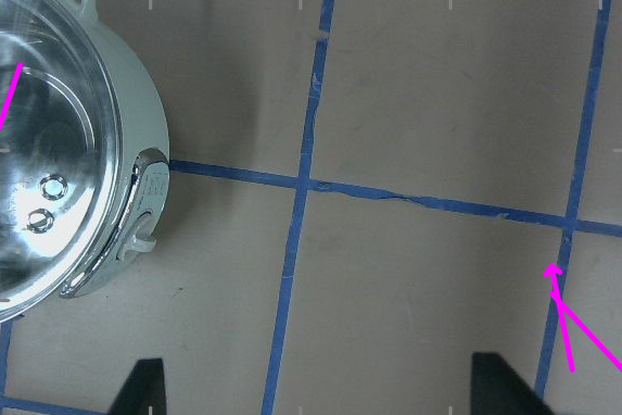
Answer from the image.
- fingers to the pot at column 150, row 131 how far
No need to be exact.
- Roughly 25 cm.
